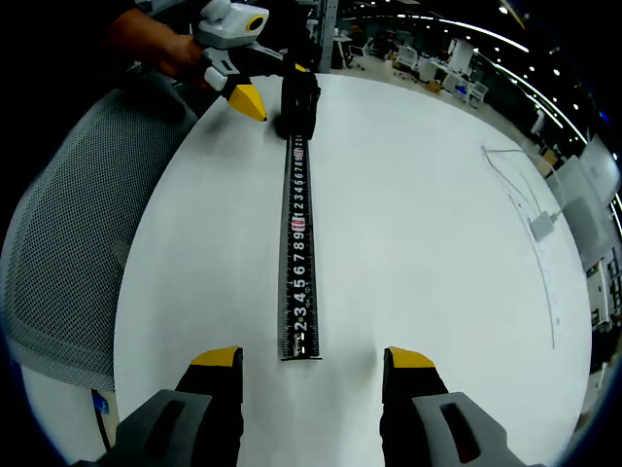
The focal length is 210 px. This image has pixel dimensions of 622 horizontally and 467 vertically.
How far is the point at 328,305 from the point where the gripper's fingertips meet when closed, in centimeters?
2.7

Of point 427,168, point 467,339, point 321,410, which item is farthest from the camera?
point 427,168

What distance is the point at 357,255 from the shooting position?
16.1 cm

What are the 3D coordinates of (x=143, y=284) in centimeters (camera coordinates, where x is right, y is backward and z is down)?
(-15.7, -13.8, 3.5)

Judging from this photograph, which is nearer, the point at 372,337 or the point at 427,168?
the point at 372,337

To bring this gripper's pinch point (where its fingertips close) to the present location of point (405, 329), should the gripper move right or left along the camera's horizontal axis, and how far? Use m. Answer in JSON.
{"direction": "right", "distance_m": 0.065}

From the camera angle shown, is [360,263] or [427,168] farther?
[427,168]

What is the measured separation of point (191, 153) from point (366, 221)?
0.756ft

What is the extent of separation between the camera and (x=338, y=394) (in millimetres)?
115

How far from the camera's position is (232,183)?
18.9cm

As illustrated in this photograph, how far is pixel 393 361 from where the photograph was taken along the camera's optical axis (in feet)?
0.27

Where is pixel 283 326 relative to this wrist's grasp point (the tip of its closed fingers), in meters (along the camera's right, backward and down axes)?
(-0.025, -0.002, -0.009)

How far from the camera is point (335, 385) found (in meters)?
0.12

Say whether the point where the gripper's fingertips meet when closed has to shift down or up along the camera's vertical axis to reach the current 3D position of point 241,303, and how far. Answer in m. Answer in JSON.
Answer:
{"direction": "up", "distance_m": 0.021}

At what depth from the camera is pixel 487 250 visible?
171mm

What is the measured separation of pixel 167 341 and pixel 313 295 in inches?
4.92

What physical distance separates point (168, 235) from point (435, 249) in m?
0.25

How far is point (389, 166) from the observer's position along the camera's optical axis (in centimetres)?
21.0

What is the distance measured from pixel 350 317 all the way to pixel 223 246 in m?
0.12

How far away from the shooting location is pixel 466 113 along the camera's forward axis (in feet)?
1.16

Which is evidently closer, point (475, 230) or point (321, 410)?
point (321, 410)

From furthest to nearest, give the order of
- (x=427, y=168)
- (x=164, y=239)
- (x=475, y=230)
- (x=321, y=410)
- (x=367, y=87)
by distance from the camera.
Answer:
(x=367, y=87) → (x=427, y=168) → (x=475, y=230) → (x=164, y=239) → (x=321, y=410)

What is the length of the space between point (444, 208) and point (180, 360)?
28.7 centimetres

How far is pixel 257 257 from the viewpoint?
15.6 centimetres

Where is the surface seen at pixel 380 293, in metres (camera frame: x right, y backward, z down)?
(0.050, -0.149, 0.035)

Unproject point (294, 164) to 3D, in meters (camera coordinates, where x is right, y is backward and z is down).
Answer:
(-0.020, -0.194, -0.082)

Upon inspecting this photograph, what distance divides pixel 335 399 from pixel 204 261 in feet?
0.48
